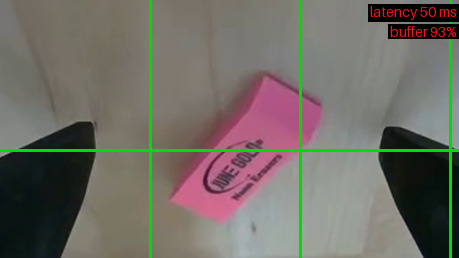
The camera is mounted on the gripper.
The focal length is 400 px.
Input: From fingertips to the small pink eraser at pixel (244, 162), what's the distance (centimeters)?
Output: 0.6
